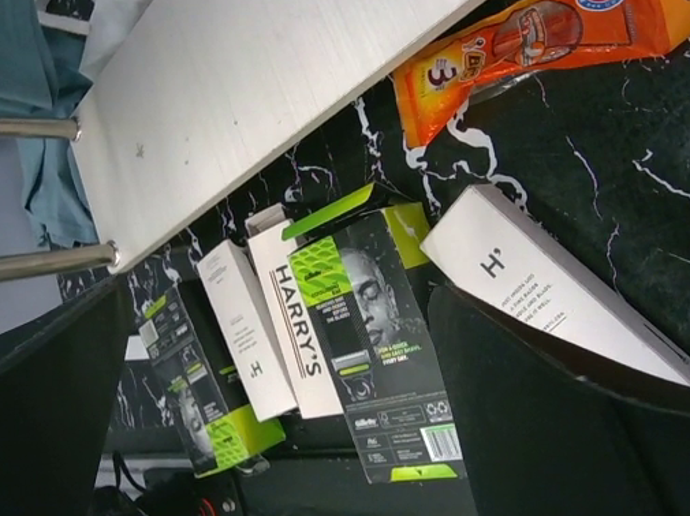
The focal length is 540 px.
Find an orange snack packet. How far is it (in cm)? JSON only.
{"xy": [633, 3], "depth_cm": 27.4}
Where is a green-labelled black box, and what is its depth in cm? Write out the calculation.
Location: (365, 276)
Endpoints: (349, 196), (408, 479)
Size in the image = √((408 - 349)² + (479 - 196)²) = 289 px
Physical size ≈ 20.1 cm
Distance from the camera = focal length × physical size / size in the image = 540 × 20.1 / 289 = 37.6 cm
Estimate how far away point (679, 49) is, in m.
0.28
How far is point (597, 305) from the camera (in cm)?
29.4
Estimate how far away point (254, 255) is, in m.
0.48
